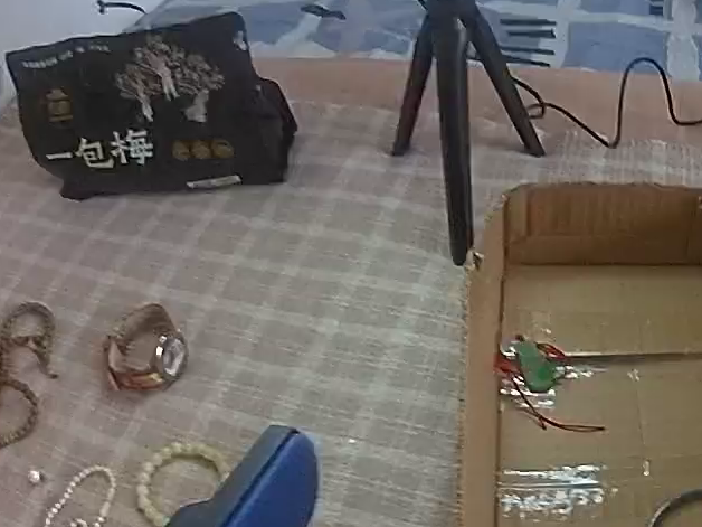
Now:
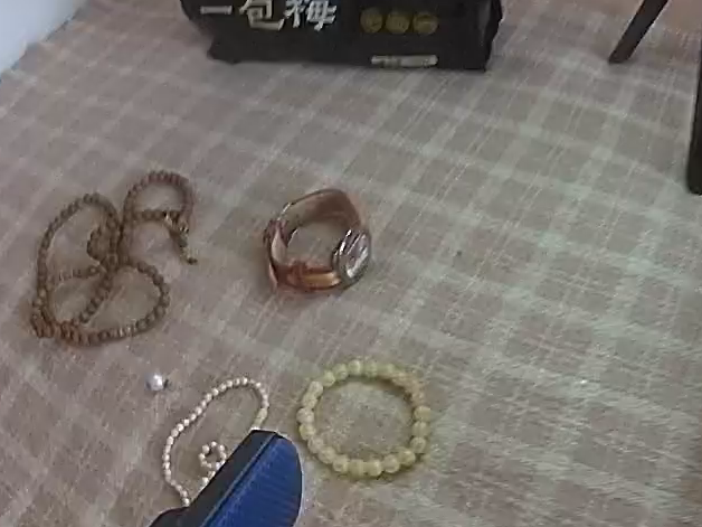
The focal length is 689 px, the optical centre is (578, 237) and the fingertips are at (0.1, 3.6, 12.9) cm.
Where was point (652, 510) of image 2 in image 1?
out of view
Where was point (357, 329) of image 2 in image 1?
[178, 417]
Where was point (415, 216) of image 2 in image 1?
[221, 318]
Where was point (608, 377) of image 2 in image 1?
[373, 434]
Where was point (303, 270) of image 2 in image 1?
[133, 374]
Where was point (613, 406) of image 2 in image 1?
[376, 458]
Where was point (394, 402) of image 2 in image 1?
[207, 473]
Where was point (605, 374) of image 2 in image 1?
[370, 432]
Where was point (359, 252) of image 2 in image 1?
[176, 354]
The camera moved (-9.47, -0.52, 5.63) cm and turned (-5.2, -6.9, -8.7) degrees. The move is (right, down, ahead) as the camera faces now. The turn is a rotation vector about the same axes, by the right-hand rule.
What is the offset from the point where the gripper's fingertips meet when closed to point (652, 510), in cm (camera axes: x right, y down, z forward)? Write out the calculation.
In image 1: out of view, so can't triangulate
Estimated depth ≈ 27.3 cm
Right of the camera ≈ 3.1 cm
Down from the camera ≈ 11.5 cm
Offset = (right, down, depth) - fingertips = (3.1, 11.5, 27.3) - (0.1, 3.6, 12.9) = (3.0, 7.9, 14.4) cm
If I closed now, would that point be between the fingertips? no
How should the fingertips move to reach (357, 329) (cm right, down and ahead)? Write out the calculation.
In image 1: (178, 417)
Lens distortion: too large to triangulate
Estimated depth ≈ 32.4 cm
Right of the camera ≈ -10.9 cm
Down from the camera ≈ 4.5 cm
Offset = (right, down, depth) - fingertips = (-10.9, 4.5, 32.4) - (0.1, 3.6, 12.9) = (-11.0, 0.9, 19.5) cm
If I closed now, would that point be between the fingertips? no
